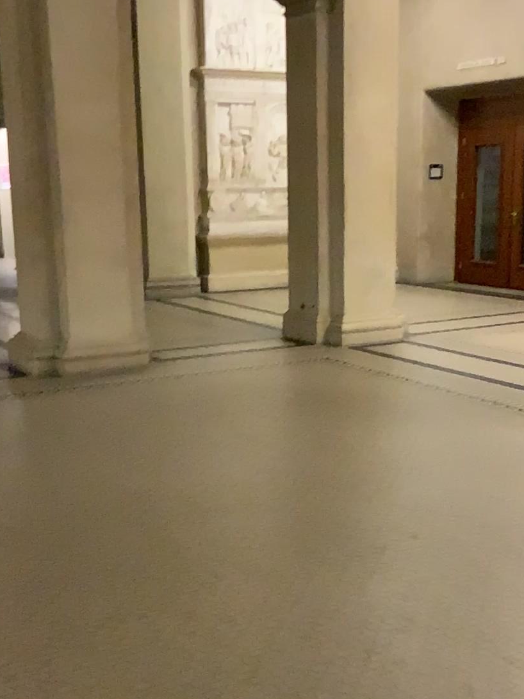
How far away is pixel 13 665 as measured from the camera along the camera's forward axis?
3209 millimetres

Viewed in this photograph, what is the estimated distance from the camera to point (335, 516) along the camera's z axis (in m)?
4.52

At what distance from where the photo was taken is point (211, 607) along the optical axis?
11.8 feet

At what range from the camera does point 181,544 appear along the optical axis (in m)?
4.21

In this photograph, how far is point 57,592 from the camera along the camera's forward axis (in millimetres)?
3758

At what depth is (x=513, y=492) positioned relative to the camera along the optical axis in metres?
4.80

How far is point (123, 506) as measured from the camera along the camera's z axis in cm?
471

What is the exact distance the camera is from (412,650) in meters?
3.22
